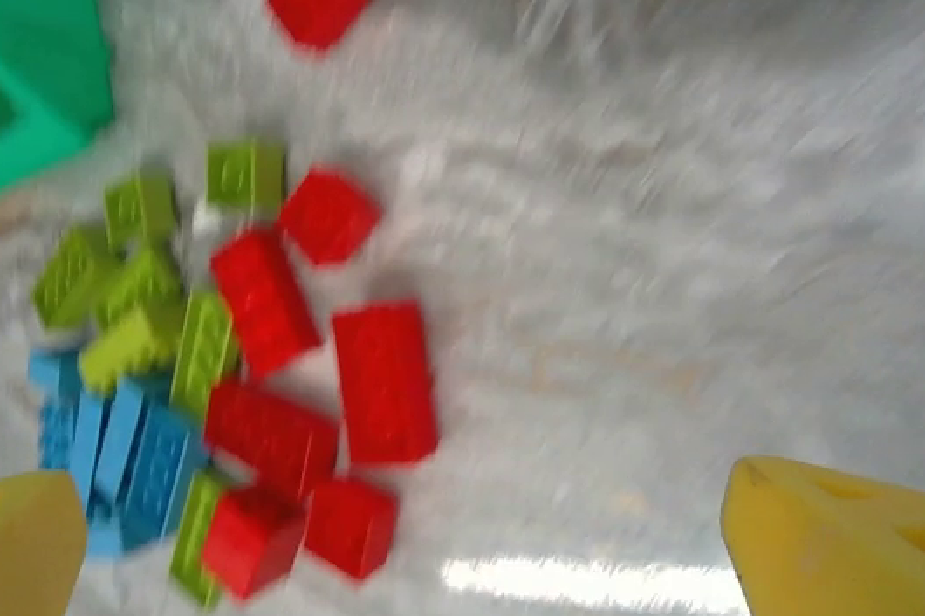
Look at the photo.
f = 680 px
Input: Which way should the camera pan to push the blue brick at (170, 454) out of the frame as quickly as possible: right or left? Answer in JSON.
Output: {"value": "right"}
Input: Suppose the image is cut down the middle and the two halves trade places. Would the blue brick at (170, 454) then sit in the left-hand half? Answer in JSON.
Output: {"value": "no"}
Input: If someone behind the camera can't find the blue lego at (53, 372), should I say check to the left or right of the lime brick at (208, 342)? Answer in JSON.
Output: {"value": "left"}
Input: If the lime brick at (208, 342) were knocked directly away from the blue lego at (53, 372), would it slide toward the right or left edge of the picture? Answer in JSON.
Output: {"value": "right"}
